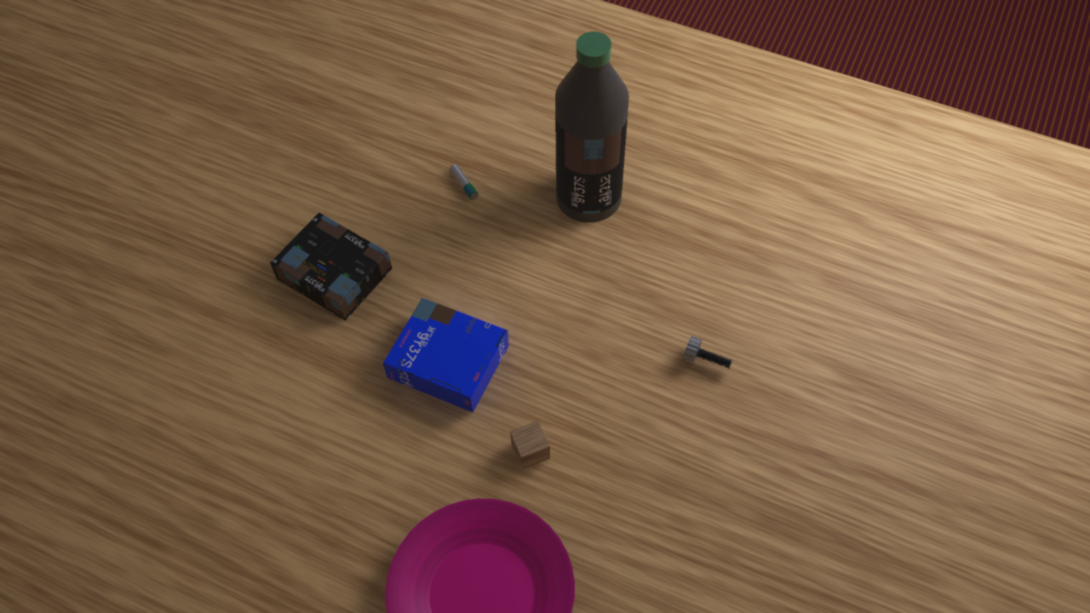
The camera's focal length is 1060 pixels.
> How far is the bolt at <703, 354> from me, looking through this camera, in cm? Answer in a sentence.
The bolt at <703, 354> has a depth from the camera of 95.7 centimeters.
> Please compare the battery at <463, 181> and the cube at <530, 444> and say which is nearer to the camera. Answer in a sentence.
Of the battery at <463, 181> and the cube at <530, 444>, nearest the camera position is the cube.
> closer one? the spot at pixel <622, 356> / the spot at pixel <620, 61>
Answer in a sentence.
From the camera's viewpoint, the closer of the spot at pixel <622, 356> and the spot at pixel <620, 61> is the spot at pixel <622, 356>.
